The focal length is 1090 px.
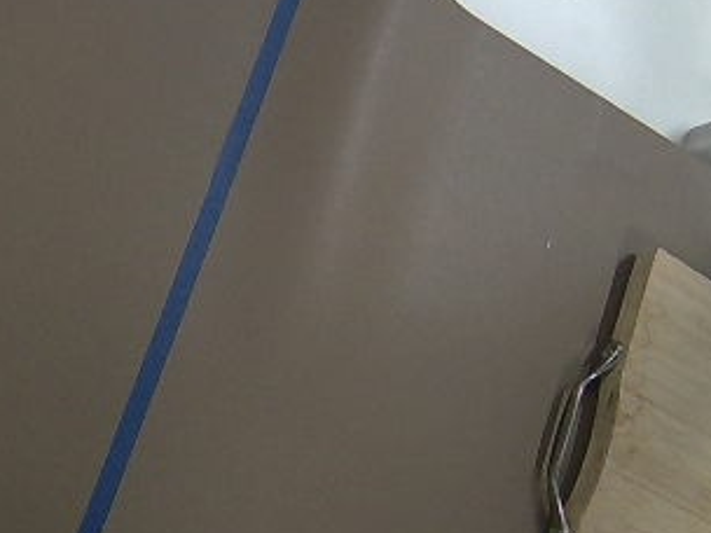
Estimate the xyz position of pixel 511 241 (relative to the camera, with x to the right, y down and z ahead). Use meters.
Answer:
(0.082, -0.013, 0.593)

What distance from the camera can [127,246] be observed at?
0.480 meters

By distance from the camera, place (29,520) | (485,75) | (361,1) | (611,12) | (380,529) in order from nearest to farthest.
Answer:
(29,520) < (380,529) < (361,1) < (485,75) < (611,12)

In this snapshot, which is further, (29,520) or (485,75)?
(485,75)

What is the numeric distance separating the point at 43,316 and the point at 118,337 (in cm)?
3.5

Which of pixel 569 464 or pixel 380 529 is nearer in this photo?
pixel 380 529

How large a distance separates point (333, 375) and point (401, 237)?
8.1 centimetres

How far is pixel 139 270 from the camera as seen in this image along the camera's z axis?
0.482m

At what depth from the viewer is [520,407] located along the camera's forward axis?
0.581 meters

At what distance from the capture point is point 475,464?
0.563m

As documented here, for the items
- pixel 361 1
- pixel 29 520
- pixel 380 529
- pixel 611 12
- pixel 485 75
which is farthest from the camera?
pixel 611 12

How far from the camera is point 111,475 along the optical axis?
0.463 meters

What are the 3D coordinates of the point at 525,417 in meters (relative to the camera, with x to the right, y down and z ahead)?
(0.088, 0.079, 0.583)

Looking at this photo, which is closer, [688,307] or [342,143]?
[342,143]

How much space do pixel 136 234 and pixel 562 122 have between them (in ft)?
0.860

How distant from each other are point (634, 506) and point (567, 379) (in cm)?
7.5

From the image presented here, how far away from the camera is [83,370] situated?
0.462 m

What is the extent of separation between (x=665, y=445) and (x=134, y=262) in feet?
1.022

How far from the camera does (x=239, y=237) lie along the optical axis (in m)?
0.510

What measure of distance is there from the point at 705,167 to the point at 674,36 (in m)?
0.195

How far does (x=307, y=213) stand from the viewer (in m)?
0.531

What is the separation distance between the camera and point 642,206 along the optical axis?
644mm

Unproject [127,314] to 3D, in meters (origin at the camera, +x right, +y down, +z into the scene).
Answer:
(-0.101, 0.021, 0.476)
